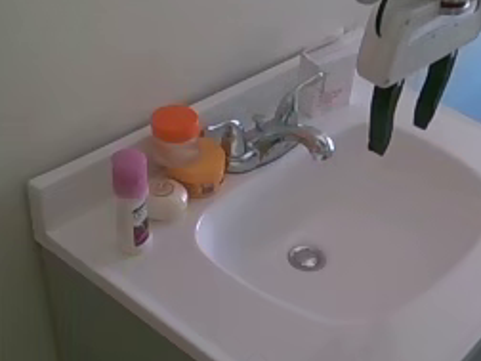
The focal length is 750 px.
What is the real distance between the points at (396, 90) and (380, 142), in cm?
6.8
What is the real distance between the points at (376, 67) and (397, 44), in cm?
2.8
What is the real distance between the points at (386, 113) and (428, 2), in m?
0.120
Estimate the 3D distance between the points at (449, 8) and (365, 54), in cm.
9.5
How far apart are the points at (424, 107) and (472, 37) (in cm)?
9.1
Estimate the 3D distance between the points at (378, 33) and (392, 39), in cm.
1.4
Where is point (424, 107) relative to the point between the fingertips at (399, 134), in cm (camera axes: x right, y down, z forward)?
2.9, -3.2, 1.3
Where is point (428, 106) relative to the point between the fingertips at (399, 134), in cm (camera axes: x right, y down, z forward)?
3.3, -3.4, 0.9
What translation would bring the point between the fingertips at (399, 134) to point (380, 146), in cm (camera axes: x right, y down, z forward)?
-2.4, 1.9, -3.9
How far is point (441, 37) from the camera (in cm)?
74.8
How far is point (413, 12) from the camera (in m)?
0.672
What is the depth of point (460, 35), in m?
0.783
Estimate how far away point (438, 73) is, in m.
0.818
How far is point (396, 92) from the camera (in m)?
0.744
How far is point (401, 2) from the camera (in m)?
0.670
